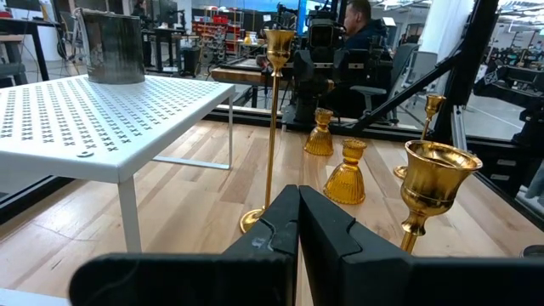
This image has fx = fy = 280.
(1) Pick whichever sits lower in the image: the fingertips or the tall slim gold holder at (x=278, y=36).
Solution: the fingertips
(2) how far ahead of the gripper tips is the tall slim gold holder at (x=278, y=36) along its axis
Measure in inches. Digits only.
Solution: 7.4
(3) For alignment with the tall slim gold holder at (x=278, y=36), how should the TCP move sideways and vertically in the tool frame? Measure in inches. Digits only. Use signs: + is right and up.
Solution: -0.3, 2.8
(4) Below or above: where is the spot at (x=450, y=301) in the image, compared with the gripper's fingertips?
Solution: below
